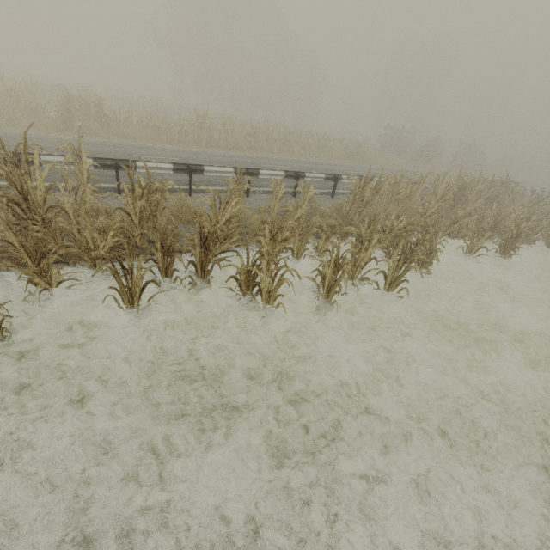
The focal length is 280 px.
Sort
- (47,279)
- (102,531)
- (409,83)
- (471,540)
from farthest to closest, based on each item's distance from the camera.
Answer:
1. (409,83)
2. (47,279)
3. (471,540)
4. (102,531)

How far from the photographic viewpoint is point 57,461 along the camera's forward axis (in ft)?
9.85

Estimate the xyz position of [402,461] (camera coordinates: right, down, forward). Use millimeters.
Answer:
(1690, 2476, 3643)

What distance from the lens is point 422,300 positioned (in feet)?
24.1

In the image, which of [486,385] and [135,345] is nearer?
[135,345]

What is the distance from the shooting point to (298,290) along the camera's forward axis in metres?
6.70

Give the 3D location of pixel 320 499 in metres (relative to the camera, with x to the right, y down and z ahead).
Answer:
(0.51, 2.55, 3.12)

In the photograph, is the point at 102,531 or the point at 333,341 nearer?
the point at 102,531

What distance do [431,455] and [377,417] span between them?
788 mm

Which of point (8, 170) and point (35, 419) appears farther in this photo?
point (8, 170)

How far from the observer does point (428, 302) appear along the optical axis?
732 centimetres

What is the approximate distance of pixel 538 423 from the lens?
4.56 meters

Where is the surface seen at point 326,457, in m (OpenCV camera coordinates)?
(0.65, 2.34, 3.52)

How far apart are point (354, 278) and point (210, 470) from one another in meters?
4.49

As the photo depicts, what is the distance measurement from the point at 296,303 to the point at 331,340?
47.9 inches

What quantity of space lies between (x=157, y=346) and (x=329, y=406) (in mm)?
2905

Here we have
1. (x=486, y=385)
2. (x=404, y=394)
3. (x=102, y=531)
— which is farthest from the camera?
(x=486, y=385)

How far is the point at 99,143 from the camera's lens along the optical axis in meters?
11.8

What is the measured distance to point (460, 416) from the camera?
4410 mm
